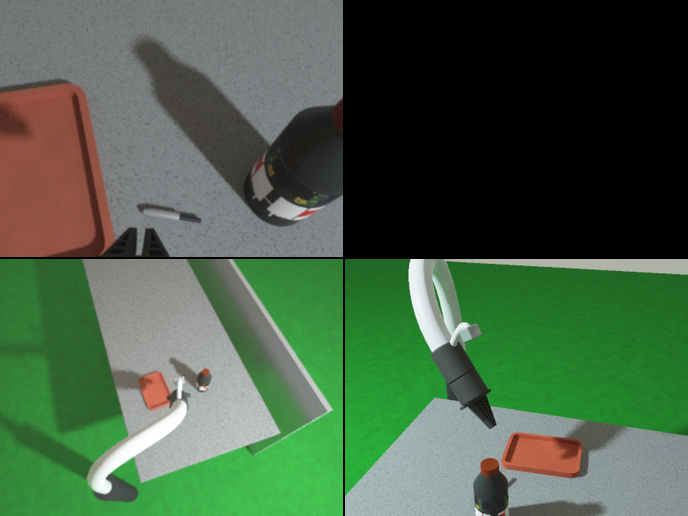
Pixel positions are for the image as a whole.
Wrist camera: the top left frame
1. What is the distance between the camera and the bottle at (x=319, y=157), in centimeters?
about 21 cm
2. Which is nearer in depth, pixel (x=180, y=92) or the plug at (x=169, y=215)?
the plug at (x=169, y=215)
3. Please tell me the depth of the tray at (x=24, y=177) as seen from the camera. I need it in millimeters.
about 284 mm
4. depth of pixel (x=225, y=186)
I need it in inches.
about 12 in
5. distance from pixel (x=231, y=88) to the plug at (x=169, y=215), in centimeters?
about 15 cm
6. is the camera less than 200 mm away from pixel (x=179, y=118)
no
